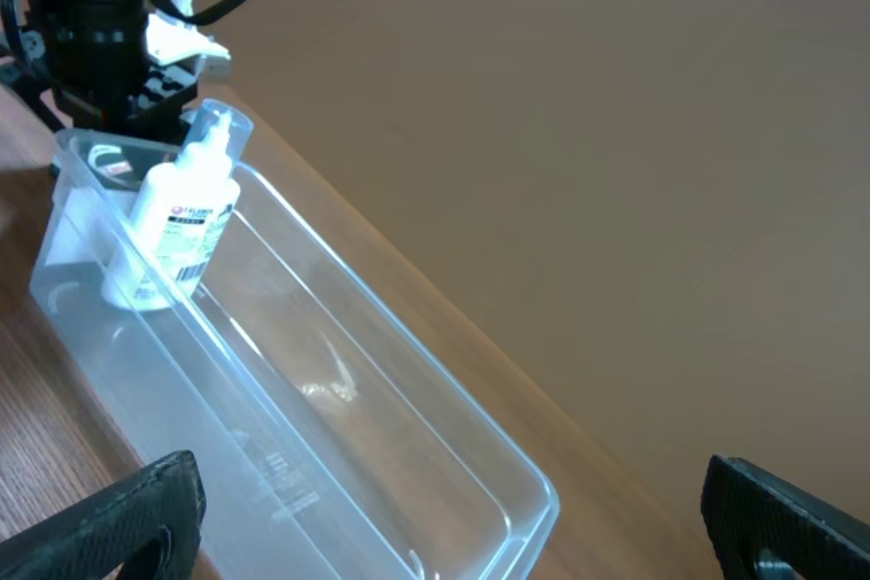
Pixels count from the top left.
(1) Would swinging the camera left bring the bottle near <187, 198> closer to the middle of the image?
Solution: yes
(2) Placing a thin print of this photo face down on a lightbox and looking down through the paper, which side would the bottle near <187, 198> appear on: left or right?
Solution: right
